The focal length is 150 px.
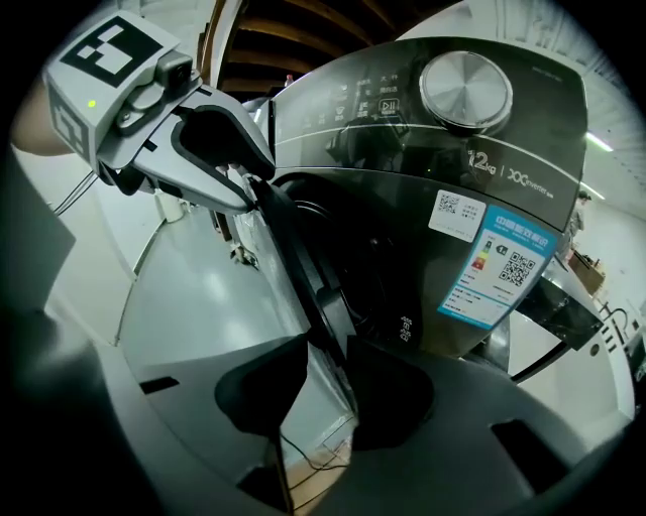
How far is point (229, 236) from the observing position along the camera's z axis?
1679mm

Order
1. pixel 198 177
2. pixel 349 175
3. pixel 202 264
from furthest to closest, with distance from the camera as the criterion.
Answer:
pixel 202 264
pixel 349 175
pixel 198 177

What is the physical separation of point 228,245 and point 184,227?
1.94 meters

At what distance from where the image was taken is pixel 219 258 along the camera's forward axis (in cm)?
147.9

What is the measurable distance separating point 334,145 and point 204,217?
3546 millimetres

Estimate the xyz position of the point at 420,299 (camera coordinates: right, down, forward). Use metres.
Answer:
(0.106, 0.044, 0.150)

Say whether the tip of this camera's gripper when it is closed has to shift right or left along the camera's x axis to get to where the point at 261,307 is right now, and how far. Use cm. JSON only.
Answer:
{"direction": "left", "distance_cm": 43.7}

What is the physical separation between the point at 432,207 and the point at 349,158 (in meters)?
0.10

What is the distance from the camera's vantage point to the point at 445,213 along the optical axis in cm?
10.4

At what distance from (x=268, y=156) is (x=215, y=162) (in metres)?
0.07

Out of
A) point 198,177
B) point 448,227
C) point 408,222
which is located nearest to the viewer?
point 198,177

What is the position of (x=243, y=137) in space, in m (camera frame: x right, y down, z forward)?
(-0.077, -0.116, 0.111)

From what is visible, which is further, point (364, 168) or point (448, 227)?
point (364, 168)

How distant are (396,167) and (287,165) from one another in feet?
0.60

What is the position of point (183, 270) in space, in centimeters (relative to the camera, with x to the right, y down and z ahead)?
(-165.9, 12.2, 140.5)

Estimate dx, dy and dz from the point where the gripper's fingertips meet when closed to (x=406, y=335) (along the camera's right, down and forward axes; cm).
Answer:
(11.8, 5.0, 7.6)

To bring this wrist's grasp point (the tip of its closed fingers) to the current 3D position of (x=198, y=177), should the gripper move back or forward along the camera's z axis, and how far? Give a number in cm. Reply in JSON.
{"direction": "back", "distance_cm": 2.1}

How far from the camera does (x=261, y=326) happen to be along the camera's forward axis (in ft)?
3.01

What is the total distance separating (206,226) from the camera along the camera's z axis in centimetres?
220.5

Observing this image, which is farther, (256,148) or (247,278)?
(247,278)

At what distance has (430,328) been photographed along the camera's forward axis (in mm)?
153

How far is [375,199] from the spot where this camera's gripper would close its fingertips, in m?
0.14

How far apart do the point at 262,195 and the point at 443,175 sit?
15.2cm

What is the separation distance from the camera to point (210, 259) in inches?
58.71

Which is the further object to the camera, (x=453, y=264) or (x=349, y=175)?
(x=349, y=175)

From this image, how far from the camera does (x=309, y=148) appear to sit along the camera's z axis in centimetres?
17.8

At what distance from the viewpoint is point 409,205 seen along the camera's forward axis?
123 millimetres
